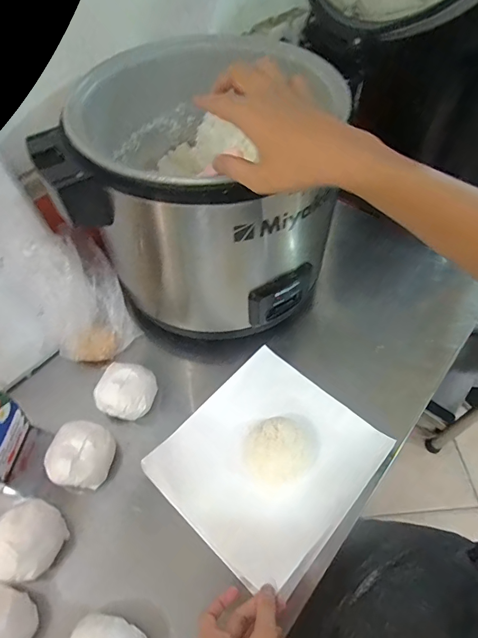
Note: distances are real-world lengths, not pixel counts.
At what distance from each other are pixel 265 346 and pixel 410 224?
353 millimetres

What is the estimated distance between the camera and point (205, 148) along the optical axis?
67.4cm

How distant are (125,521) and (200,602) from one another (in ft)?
0.445

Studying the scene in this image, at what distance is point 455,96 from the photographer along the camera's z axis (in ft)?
2.415

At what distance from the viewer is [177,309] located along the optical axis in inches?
24.80

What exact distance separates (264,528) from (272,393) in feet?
0.627

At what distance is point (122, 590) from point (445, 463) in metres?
1.226

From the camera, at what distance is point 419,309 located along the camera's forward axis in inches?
26.59

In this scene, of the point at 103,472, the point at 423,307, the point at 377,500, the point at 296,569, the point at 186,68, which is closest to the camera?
the point at 296,569

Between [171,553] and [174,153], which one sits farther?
[174,153]

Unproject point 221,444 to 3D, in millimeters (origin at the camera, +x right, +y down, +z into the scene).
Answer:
(-25, 184, 569)

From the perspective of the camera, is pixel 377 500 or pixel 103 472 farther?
pixel 377 500

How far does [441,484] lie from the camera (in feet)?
4.267

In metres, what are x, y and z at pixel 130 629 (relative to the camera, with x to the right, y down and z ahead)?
(-0.118, 0.338, 0.423)

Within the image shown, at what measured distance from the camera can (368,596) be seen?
417 millimetres

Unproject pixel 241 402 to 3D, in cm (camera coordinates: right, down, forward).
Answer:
(0.4, 13.2, 60.9)

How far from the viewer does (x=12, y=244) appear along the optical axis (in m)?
0.556

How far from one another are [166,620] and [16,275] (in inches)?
19.52

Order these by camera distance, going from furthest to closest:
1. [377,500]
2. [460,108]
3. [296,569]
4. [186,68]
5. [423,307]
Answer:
[377,500], [460,108], [423,307], [186,68], [296,569]

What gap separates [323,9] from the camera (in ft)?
1.731

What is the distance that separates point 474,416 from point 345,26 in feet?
3.638

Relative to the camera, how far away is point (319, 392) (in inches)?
24.02

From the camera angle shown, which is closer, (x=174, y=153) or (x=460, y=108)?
(x=174, y=153)
